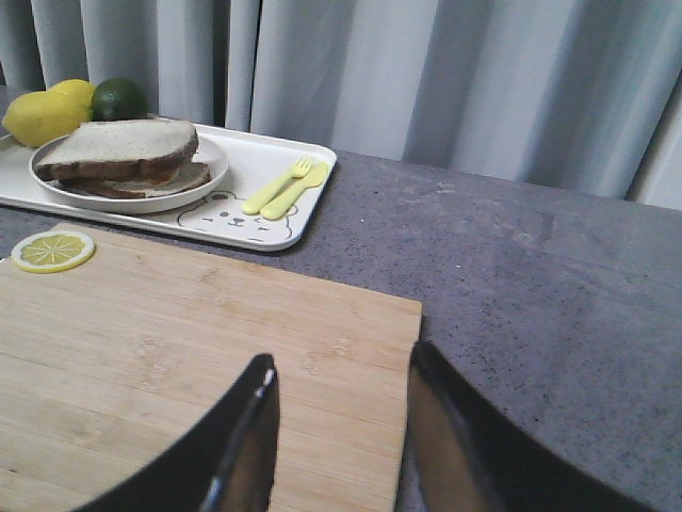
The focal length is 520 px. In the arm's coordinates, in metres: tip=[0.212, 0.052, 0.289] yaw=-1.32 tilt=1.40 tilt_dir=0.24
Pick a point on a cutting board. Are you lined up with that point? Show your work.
Cutting board: at (122, 346)
Where the gripper would land if it went straight down: below the image
Error right in the image ≈ -0.137 m
Error up in the image ≈ 0.183 m
Image right, in the arm's axes = (cos(yaw), sin(yaw)) = (cos(-1.32), sin(-1.32)) = (0.248, -0.969)
Image up, in the arm's axes = (-sin(yaw), cos(yaw)) = (0.969, 0.248)
Move = error right × image right + error up × image up = -0.137 × (0.248, -0.969) + 0.183 × (0.969, 0.248) = (0.143, 0.178) m
Goal = tip + move = (0.212, 0.052) + (0.143, 0.178) = (0.355, 0.230) m
Distance to move = √(0.143² + 0.178²) = 0.228 m
Lined up (within 0.02 m)? 0.228 ≥ 0.02, so no
